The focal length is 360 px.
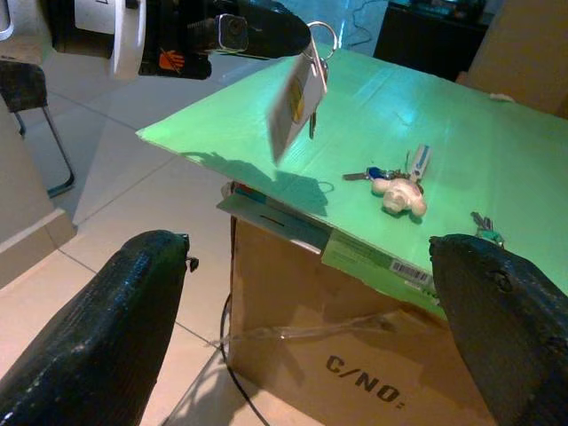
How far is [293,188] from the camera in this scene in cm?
34.6

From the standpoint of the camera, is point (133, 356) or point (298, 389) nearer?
point (133, 356)

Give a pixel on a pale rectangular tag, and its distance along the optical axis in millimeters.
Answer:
[291, 97], 255 millimeters

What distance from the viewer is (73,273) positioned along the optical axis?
926 mm

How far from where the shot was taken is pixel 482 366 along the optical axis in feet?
0.254

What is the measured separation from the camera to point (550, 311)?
0.207 ft

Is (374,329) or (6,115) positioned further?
(6,115)

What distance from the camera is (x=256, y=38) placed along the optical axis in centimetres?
19.8

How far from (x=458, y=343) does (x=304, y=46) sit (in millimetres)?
193

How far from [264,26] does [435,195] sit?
0.255 metres

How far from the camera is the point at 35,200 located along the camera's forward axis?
0.894 meters

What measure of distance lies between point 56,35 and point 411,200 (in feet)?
0.946

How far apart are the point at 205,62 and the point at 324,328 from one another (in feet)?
1.342

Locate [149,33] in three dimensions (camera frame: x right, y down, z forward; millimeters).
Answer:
(-60, -78, 157)

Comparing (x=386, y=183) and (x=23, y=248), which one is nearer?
(x=386, y=183)

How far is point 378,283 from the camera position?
0.335m

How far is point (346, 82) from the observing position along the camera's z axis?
57.1 centimetres

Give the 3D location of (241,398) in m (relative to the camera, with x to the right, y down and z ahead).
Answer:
(-0.094, 0.398, 0.760)
